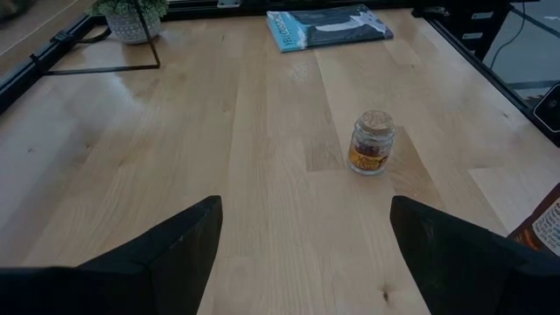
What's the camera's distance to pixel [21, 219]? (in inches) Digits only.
10.7
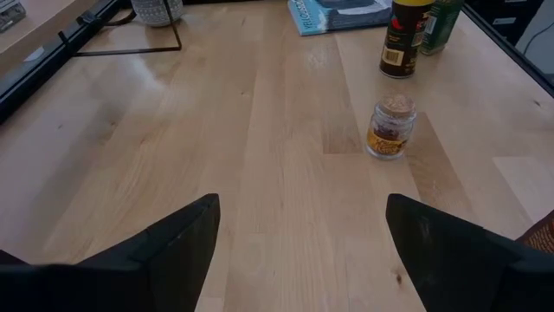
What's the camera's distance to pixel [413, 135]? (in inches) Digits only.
12.3
